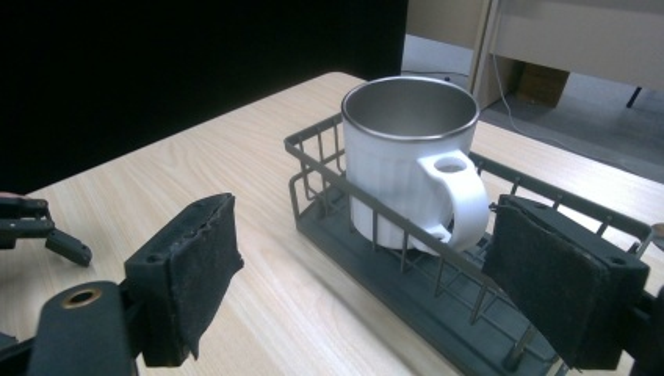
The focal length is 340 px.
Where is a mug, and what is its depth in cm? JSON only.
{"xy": [400, 165], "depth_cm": 19.8}
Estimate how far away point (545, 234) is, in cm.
7.7
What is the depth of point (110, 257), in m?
0.329
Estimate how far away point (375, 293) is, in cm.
27.7
